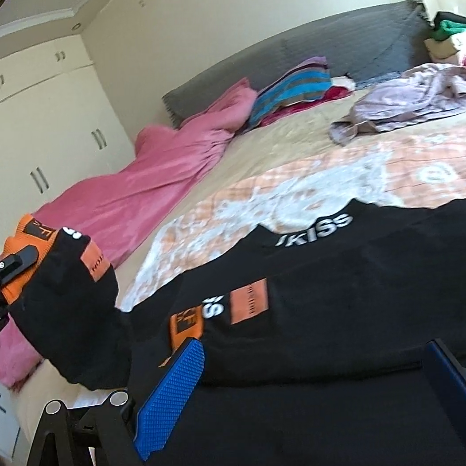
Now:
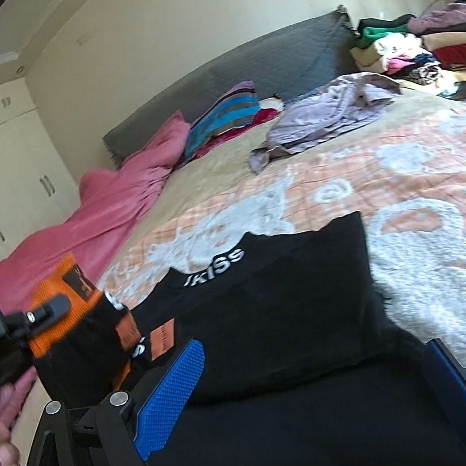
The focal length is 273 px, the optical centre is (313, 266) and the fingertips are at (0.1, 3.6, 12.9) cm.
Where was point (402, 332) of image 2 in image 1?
out of view
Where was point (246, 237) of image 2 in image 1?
[353, 203]
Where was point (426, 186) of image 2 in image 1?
out of view
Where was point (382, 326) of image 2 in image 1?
out of view
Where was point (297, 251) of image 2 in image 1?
[419, 224]
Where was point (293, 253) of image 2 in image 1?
[415, 226]
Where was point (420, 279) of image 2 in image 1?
out of view
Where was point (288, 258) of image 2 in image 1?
[411, 230]
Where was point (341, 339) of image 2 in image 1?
out of view
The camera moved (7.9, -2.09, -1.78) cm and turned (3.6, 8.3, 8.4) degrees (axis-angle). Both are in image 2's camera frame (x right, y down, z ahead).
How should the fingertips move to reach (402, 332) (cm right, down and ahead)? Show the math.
In image 1: out of view, so can't triangulate
Depth ≈ 17.1 cm
Right of the camera ≈ 5.9 cm
Down from the camera ≈ 4.4 cm
From the fingertips = (right, down, depth) - fingertips = (5.9, 4.4, 17.1) - (0.1, 3.6, 12.9) = (5.8, 0.8, 4.2) cm
If I closed now, would that point be between the fingertips? no
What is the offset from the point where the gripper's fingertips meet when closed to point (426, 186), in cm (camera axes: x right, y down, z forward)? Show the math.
In image 1: out of view, so can't triangulate
Depth ≈ 30.8 cm
Right of the camera ≈ 14.0 cm
Down from the camera ≈ -9.9 cm
From the fingertips = (right, down, depth) - fingertips = (14.0, -9.9, 30.8) - (0.1, 3.6, 12.9) = (13.9, -13.5, 17.9) cm
If I closed now, would that point be between the fingertips? no
